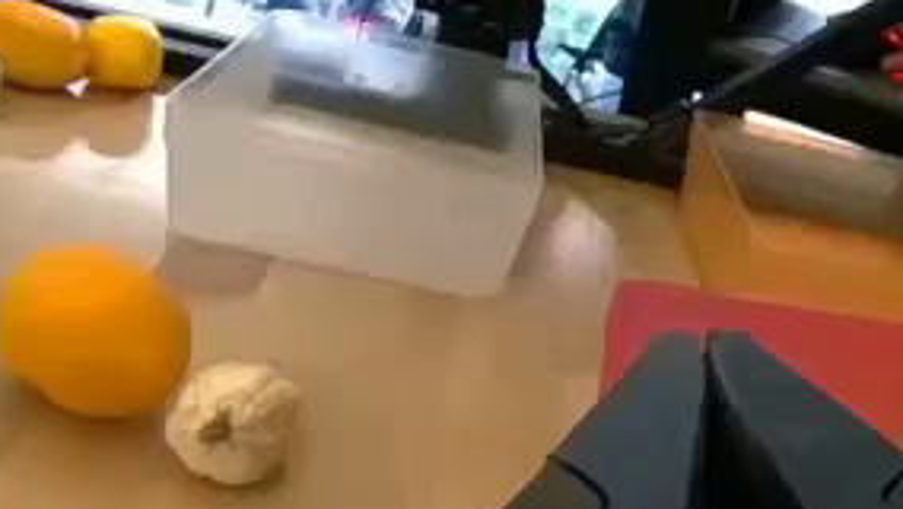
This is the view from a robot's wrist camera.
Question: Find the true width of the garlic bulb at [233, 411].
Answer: roughly 4.0cm

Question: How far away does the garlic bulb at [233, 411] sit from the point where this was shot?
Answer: roughly 33.6cm

